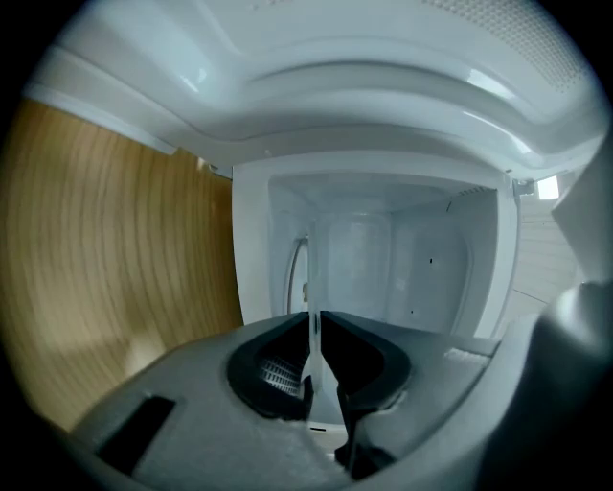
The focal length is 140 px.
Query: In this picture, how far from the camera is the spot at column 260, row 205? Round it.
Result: The camera is 9 cm from the spot at column 260, row 205.
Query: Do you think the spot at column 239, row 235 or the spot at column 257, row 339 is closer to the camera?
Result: The spot at column 257, row 339 is closer to the camera.
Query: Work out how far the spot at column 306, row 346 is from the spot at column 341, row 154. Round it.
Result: 13 cm
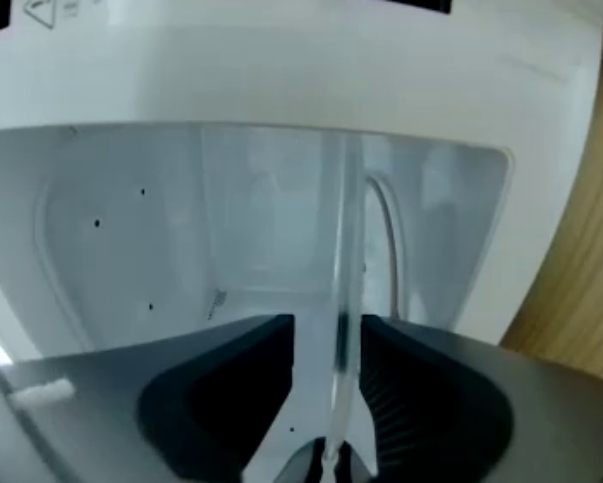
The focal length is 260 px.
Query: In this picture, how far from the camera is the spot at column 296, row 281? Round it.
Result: The camera is 36 cm from the spot at column 296, row 281.
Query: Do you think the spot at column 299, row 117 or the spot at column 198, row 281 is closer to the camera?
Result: The spot at column 299, row 117 is closer to the camera.
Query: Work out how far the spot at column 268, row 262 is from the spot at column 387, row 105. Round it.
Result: 31 cm
